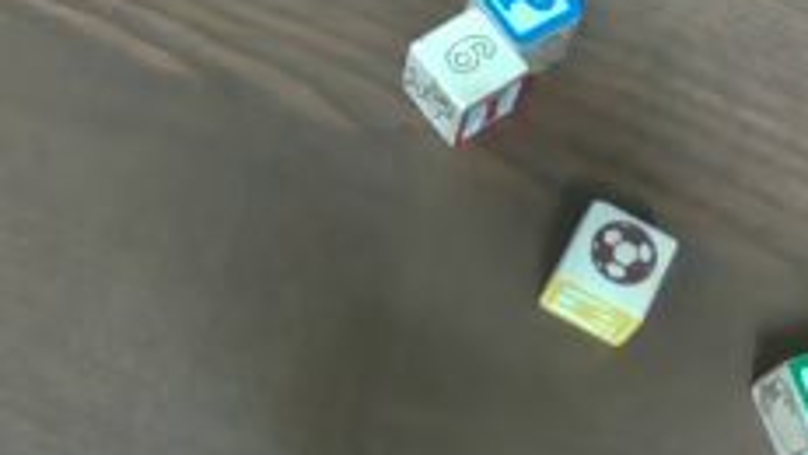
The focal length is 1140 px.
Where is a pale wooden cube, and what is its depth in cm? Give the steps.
Pixel: (613, 267)
Opposite edges: (583, 325), (635, 222)
Apparent span = √((635 − 583)² + (325 − 222)²) = 115 px
True span ≈ 3.7 cm
Depth = focal length × true span / apparent span = 1140 × 3.7 / 115 = 36.7 cm
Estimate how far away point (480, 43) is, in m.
0.385
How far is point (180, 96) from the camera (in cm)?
40.1
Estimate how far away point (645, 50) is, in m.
0.427
